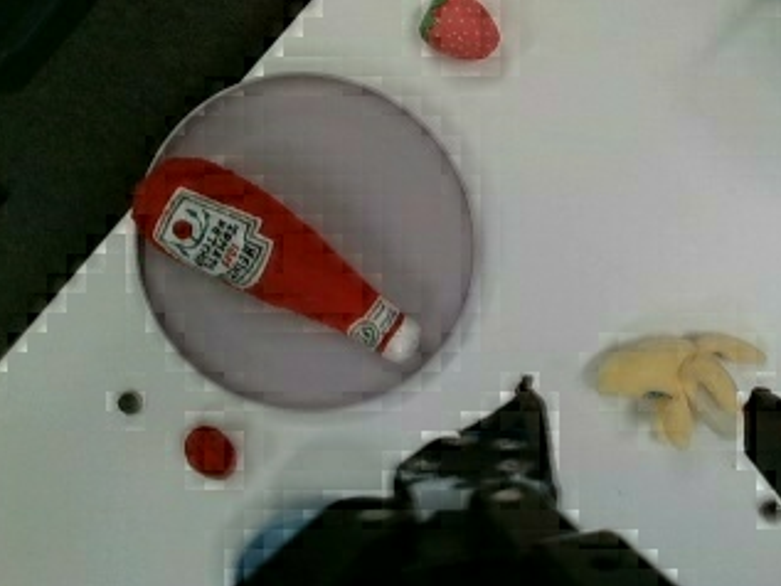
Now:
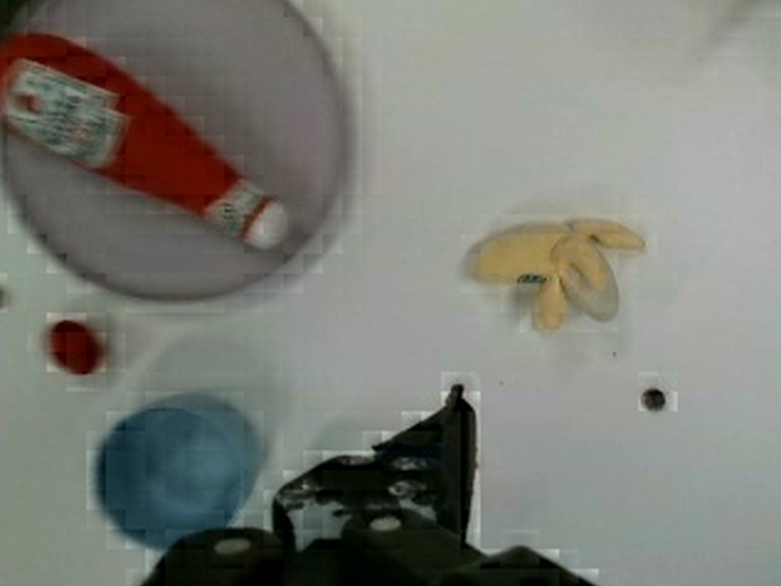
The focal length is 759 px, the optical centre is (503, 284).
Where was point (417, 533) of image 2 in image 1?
on the gripper
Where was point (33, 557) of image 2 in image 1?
out of view
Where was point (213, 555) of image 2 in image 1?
on the gripper
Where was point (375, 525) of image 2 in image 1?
on the gripper
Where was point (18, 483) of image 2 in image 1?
out of view
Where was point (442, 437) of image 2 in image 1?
on the gripper
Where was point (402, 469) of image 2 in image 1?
on the gripper
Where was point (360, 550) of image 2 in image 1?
on the gripper
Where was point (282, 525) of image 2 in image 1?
on the gripper
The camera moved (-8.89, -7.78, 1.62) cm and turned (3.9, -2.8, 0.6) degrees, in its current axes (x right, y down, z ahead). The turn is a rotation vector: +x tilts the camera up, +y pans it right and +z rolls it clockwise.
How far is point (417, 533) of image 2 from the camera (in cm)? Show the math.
In image 1: it moves with the camera, so can't triangulate
Depth by eye ~ 10.0 cm
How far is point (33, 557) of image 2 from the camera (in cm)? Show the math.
In image 1: out of view, so can't triangulate
Depth by eye ~ 53.9 cm
